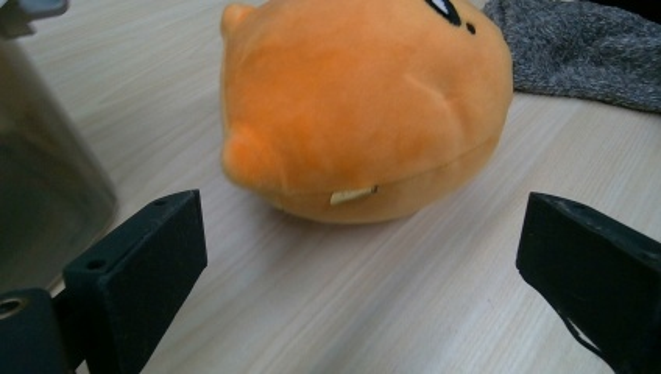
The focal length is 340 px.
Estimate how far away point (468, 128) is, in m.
0.14
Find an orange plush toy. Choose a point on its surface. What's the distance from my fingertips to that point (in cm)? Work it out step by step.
Where the fingertips would meet: pixel (359, 209), depth ≈ 11.4 cm
Orange plush toy: pixel (368, 81), depth ≈ 12.7 cm
Ahead = object depth - fingertip depth = 12.7 - 11.4 = 1.3 cm
Right of the fingertips ≈ 0.5 cm
Down from the fingertips ≈ -4.7 cm
Straight-line distance = sqrt(ahead^2 + right^2 + down^2) = sqrt(1.3^2 + 0.5^2 + (-4.7)^2) = 4.9 cm
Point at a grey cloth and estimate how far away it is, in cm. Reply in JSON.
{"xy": [583, 44], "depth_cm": 27.3}
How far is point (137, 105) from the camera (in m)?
0.24
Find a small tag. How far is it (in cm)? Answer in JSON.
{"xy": [349, 195], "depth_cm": 14.3}
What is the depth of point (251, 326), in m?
0.17
